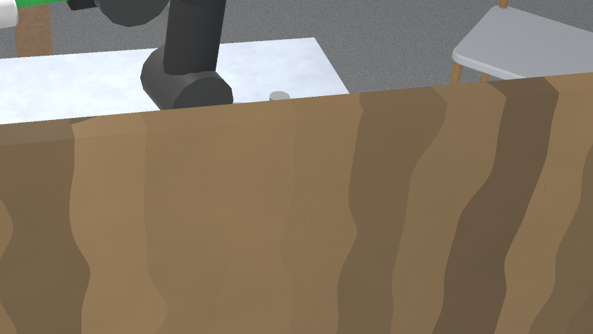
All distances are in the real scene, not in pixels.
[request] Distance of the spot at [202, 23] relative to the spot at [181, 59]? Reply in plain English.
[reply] The distance separating the spot at [181, 59] and the spot at [202, 23] is roughly 0.07 m.
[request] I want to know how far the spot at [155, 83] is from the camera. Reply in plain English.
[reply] The distance from the camera to the spot at [155, 83] comes out to 1.36 m.
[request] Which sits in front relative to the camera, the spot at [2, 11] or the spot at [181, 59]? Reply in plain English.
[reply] Comparing the spot at [2, 11] and the spot at [181, 59], the smaller distance from the camera belongs to the spot at [2, 11].
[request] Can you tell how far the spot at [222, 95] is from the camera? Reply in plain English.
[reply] The spot at [222, 95] is at a depth of 1.36 m.
